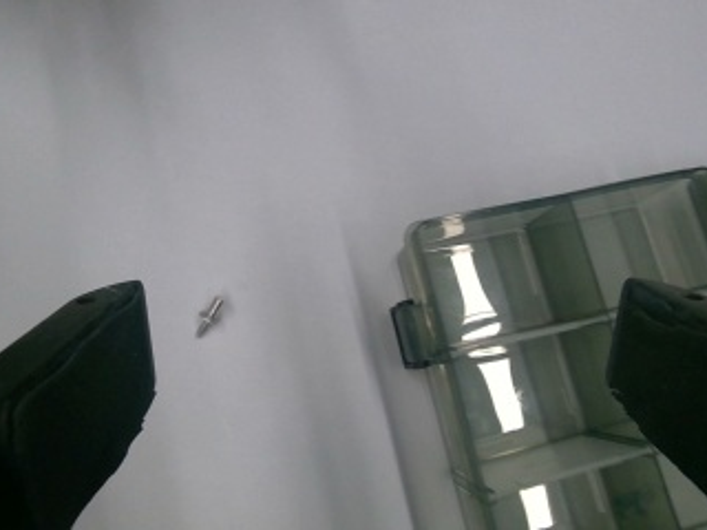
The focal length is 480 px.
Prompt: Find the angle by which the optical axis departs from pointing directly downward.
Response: 14 deg

